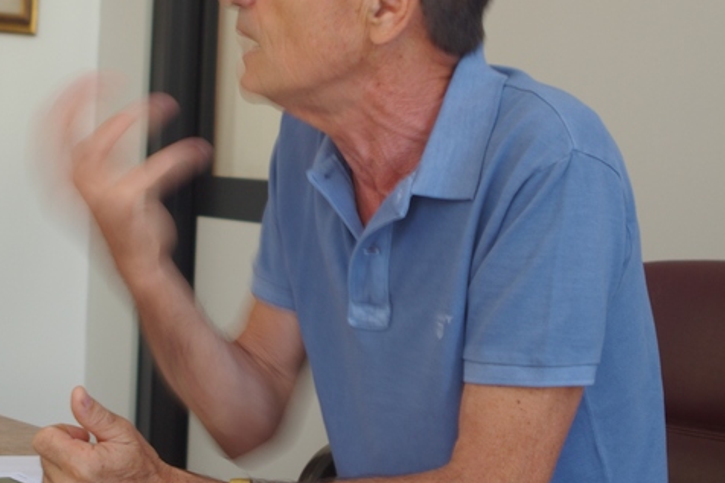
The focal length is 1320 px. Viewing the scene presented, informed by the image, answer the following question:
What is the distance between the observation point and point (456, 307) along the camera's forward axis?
1359mm

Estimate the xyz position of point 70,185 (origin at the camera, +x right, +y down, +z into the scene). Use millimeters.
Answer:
(-345, -67, 1552)

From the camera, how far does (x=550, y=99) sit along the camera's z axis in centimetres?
140

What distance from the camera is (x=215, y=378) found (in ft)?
5.32

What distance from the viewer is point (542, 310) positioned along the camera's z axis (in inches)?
49.5

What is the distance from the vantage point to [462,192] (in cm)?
137

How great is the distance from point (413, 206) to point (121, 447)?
1.39ft

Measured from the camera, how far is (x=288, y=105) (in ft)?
5.10

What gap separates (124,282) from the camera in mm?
1615

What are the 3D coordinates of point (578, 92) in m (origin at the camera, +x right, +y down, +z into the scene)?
(0.43, -0.30, 2.64)

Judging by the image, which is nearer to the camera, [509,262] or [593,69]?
[509,262]

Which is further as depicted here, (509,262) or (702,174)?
(702,174)

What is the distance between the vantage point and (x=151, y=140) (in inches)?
164

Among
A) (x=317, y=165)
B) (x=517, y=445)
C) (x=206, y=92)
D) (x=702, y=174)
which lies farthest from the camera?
(x=206, y=92)

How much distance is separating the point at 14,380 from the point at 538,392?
333 cm

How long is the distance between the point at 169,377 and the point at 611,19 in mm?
1333

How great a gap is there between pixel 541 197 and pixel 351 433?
0.41m

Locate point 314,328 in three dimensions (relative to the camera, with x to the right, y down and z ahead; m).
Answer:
(-0.06, 0.11, 1.61)

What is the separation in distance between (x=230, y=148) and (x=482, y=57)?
259cm

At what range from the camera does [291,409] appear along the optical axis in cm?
174

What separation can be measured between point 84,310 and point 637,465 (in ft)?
10.7

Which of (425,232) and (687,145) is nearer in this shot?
(425,232)

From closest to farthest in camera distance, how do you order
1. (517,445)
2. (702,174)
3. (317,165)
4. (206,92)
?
(517,445)
(317,165)
(702,174)
(206,92)
